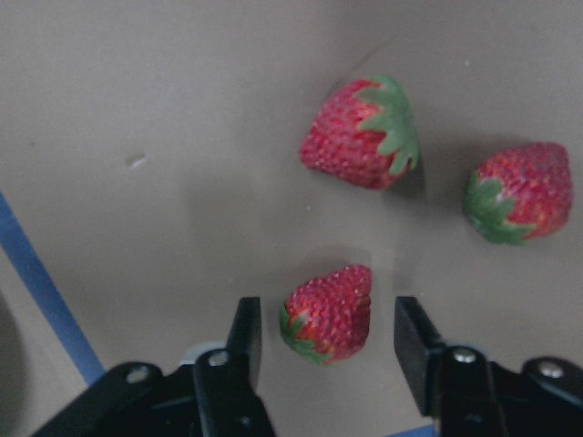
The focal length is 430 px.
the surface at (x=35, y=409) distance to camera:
7 inches
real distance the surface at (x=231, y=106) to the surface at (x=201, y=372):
3 inches
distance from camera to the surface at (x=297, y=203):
6 inches
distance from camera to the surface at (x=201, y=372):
4 inches
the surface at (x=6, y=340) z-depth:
6 inches
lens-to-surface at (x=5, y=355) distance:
6 inches
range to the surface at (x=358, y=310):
6 inches
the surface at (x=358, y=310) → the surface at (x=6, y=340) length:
5 inches
